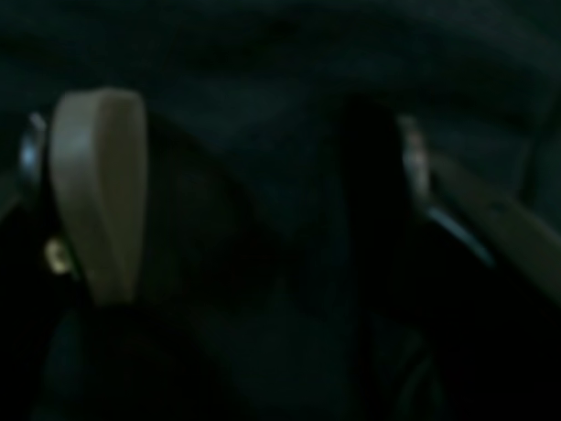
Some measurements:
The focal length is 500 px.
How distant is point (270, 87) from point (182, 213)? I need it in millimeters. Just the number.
35
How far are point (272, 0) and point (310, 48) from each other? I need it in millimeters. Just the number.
14
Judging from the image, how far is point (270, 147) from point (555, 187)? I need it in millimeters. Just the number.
64
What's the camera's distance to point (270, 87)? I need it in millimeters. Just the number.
114
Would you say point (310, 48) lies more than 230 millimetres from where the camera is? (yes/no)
No.
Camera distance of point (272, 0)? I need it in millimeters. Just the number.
111
